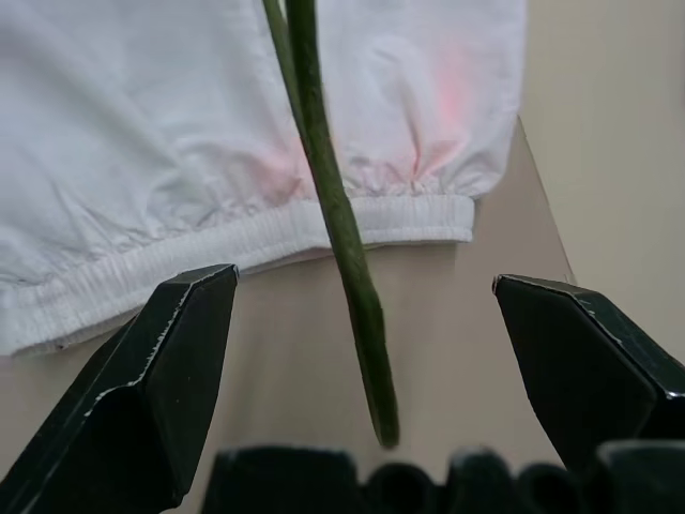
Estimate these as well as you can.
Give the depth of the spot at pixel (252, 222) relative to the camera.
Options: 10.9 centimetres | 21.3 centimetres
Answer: 21.3 centimetres
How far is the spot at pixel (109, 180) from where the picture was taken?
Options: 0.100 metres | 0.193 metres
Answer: 0.193 metres
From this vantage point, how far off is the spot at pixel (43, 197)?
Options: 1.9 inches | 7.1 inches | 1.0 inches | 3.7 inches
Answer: 7.1 inches
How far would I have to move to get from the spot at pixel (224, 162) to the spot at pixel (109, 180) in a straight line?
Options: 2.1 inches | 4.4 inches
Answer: 2.1 inches
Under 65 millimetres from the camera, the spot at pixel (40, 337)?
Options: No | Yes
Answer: No
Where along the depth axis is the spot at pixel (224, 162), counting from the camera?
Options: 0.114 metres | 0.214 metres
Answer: 0.214 metres
